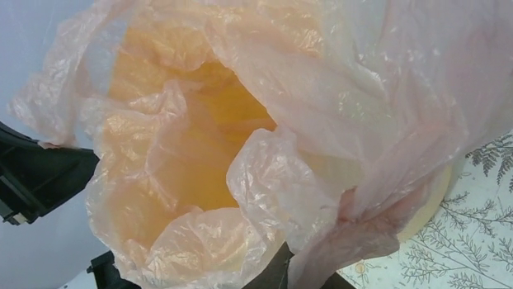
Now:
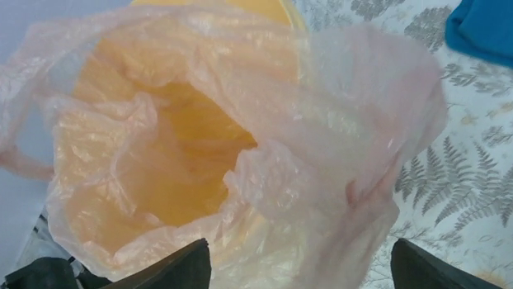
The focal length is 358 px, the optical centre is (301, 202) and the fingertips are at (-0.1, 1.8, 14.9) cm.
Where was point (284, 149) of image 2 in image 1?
[291, 137]
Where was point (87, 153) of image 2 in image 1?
[132, 151]
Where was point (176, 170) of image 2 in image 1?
[219, 158]
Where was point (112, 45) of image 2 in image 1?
[138, 32]
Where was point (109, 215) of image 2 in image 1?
[152, 211]
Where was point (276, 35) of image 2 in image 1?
out of view
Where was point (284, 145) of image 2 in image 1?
[292, 132]
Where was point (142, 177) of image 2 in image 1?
[180, 169]
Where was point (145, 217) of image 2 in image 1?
[189, 210]
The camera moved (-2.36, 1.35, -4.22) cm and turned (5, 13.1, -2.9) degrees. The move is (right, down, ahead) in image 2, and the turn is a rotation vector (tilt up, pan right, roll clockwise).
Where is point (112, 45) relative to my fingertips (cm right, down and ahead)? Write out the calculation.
In image 1: (138, 32)
Lens distortion: small
Corrected for the turn = (138, 32) rotated by (-5, -13.1, 2.9) degrees = (45, 37)
Disparity in x = 45 - 112 = -67 px
Pixels from centre = 45 - 301 = -256 px
Depth = (focal length * move right - pixels from centre * move ahead) / disparity = (358 * (-2.36) - (-256) * (-4.22)) / (-67) = (-844.88 - 1080.32) / (-67) = -1925.2 / (-67) = 28.7 cm
Right of the camera ≈ -15.4 cm
Down from the camera ≈ -12.8 cm
Offset = (right, down, depth) - fingertips = (-15.4, -12.8, 28.7) - (-0.1, 1.8, 14.9) = (-15.3, -14.6, 13.8) cm
Between the fingers? no
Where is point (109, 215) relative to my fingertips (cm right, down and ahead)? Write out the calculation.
In image 1: (152, 211)
Lens distortion: small
Corrected for the turn = (152, 211) rotated by (-5, -13.1, 2.9) degrees = (41, 235)
Disparity in x = 41 - 109 = -68 px
Pixels from centre = 41 - 301 = -260 px
Depth = (focal length * move right - pixels from centre * move ahead) / disparity = (358 * (-2.36) - (-260) * (-4.22)) / (-68) = (-844.88 - 1097.2) / (-68) = -1942.08 / (-68) = 28.6 cm
Right of the camera ≈ -15.6 cm
Down from the camera ≈ 1.1 cm
Offset = (right, down, depth) - fingertips = (-15.6, 1.1, 28.6) - (-0.1, 1.8, 14.9) = (-15.5, -0.7, 13.7) cm
Between the fingers? no
